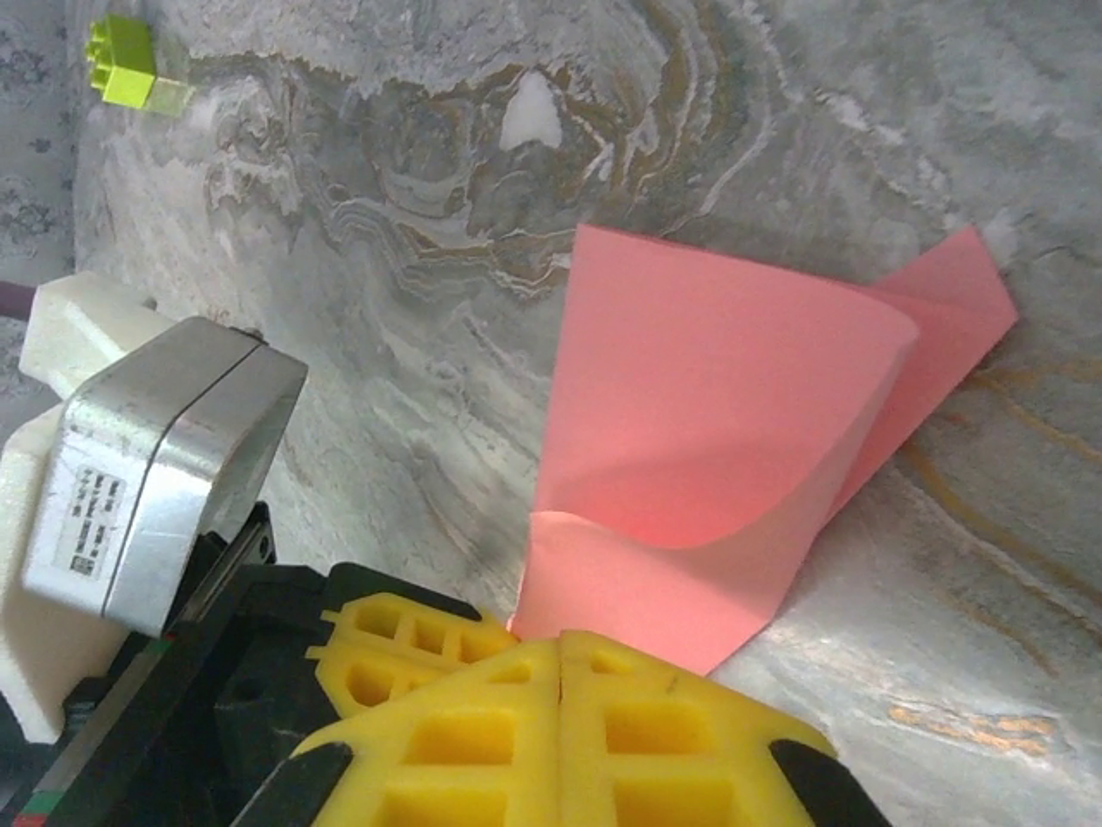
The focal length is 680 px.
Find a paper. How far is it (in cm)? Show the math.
Location: (732, 395)
Endpoints: (733, 652), (796, 273)
Apparent size = sqrt((796 - 733)^2 + (652 - 273)^2) = 384 px
True size ≈ 7.2 cm
Depth = focal length * true size / apparent size = 680 * 7.2 / 384 = 12.8 cm
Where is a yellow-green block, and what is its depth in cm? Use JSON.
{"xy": [121, 42], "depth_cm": 34.8}
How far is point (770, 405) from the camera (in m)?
0.118
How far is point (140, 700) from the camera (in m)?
0.121
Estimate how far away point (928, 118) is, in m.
0.100
